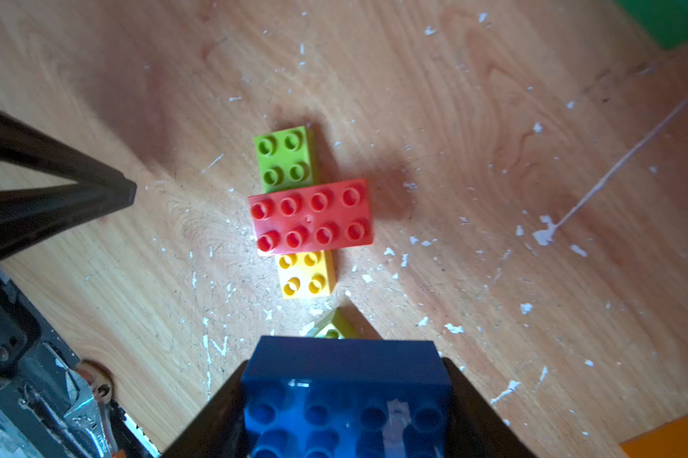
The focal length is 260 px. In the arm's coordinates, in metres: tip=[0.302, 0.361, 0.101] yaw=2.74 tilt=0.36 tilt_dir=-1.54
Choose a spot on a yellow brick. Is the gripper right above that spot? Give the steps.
Yellow brick: at (306, 274)
Spot straight below the gripper: (348, 374)
Gap right in the picture ≈ -0.035 m
Gap up in the picture ≈ 0.014 m
Picture right, in the arm's axes = (cos(yaw), sin(yaw)) = (cos(2.74), sin(2.74)) = (-0.920, 0.391)
Picture up, in the arm's axes = (-sin(yaw), cos(yaw)) = (-0.391, -0.920)
Move = gap right × picture right + gap up × picture up = -0.035 × (-0.920, 0.391) + 0.014 × (-0.391, -0.920) = (0.027, -0.027) m
Goal = tip + move = (0.302, 0.361) + (0.027, -0.027) = (0.329, 0.334) m
Length of the move = √(0.027² + (-0.027)²) = 0.038 m
Lined up (within 0.02 m)? 0.038 ≥ 0.02, so no
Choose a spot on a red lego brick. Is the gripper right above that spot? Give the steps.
Red lego brick: at (312, 219)
Spot straight below the gripper: (348, 374)
Gap right in the picture ≈ -0.026 m
Gap up in the picture ≈ 0.049 m
Picture right, in the arm's axes = (cos(yaw), sin(yaw)) = (cos(2.74), sin(2.74)) = (-0.920, 0.391)
Picture up, in the arm's axes = (-sin(yaw), cos(yaw)) = (-0.391, -0.920)
Move = gap right × picture right + gap up × picture up = -0.026 × (-0.920, 0.391) + 0.049 × (-0.391, -0.920) = (0.005, -0.055) m
Goal = tip + move = (0.302, 0.361) + (0.005, -0.055) = (0.307, 0.306) m
Length of the move = √(0.005² + (-0.055)²) = 0.055 m
Lined up (within 0.02 m)? 0.055 ≥ 0.02, so no
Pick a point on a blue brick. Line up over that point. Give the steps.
Blue brick: at (322, 388)
Spot straight below the gripper: (348, 374)
Gap right in the picture ≈ -0.004 m
Gap up in the picture ≈ 0.014 m (measured parallel to the ground, though from here the point appears below the landing spot)
Picture right, in the arm's axes = (cos(yaw), sin(yaw)) = (cos(2.74), sin(2.74)) = (-0.920, 0.391)
Picture up, in the arm's axes = (-sin(yaw), cos(yaw)) = (-0.391, -0.920)
Move = gap right × picture right + gap up × picture up = -0.004 × (-0.920, 0.391) + 0.014 × (-0.391, -0.920) = (-0.002, -0.014) m
Goal = tip + move = (0.302, 0.361) + (-0.002, -0.014) = (0.300, 0.347) m
Length of the move = √((-0.002)² + (-0.014)²) = 0.014 m
Already lined up (within 0.02 m)? 0.014 < 0.02, so yes
